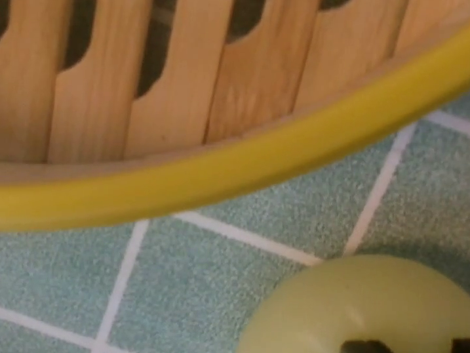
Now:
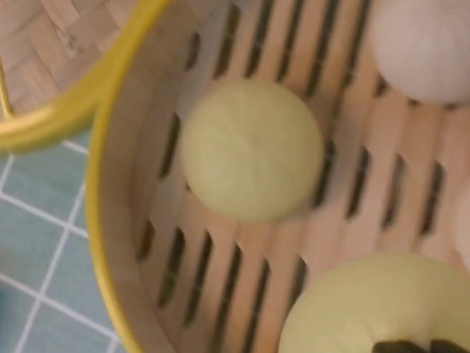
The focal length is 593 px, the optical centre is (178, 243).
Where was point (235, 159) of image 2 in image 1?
out of view
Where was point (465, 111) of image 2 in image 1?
out of view
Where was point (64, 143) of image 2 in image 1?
out of view
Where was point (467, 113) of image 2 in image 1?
out of view
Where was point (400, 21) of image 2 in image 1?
out of view
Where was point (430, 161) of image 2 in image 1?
out of view
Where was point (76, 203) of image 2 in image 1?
out of view
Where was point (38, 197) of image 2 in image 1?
out of view
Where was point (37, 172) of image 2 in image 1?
out of view
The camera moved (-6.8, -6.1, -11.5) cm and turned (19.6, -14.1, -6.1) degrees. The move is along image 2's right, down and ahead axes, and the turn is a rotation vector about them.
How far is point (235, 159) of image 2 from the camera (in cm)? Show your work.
Same point in image 1: out of view, so can't triangulate
Depth ~ 22.4 cm
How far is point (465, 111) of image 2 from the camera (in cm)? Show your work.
Same point in image 1: out of view, so can't triangulate
Depth ~ 23.3 cm
